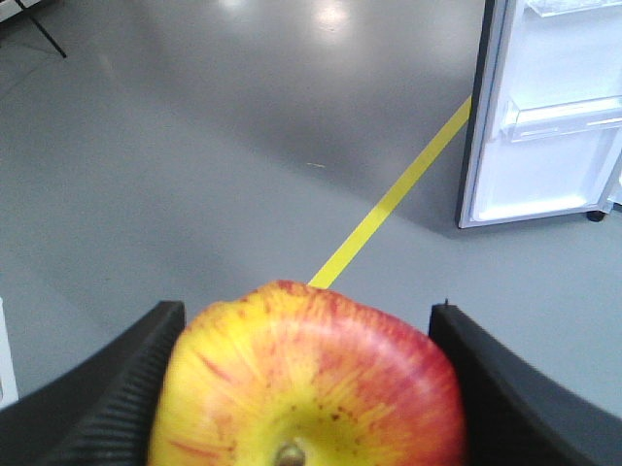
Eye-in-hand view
Estimate the distance between the camera and the spot at pixel x=594, y=286.
A. 1.2 metres
B. 0.6 metres
A
Using depth, how far is the spot at pixel x=594, y=286 from the spot at pixel x=132, y=76?
A. 1.2 metres
B. 2.0 metres
B
How far does the camera sit from the spot at pixel x=205, y=330 in metres? A rough figure will do.
0.1 metres
what is distance of the spot at pixel x=314, y=330 to the camera
In metres, please. A rough figure will do.
0.1 metres
Depth to the spot at pixel x=235, y=17, please.
A. 2.5 metres
B. 3.7 metres
C. 1.7 metres
A
